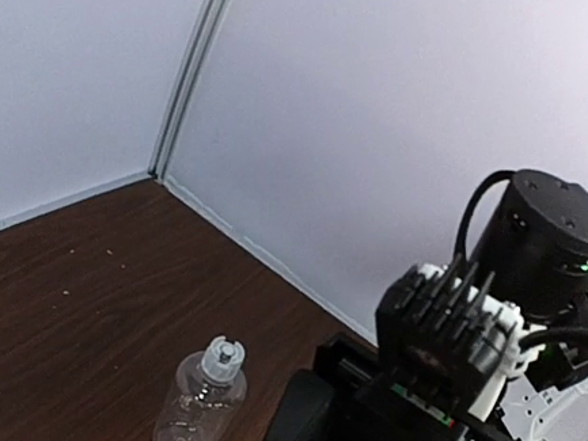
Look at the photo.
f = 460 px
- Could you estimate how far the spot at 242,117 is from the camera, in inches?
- 32.1 inches
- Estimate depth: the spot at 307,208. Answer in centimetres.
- 80.0 centimetres
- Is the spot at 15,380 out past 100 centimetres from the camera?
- no
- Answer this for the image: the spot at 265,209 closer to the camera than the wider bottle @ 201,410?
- no
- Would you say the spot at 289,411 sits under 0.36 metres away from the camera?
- yes
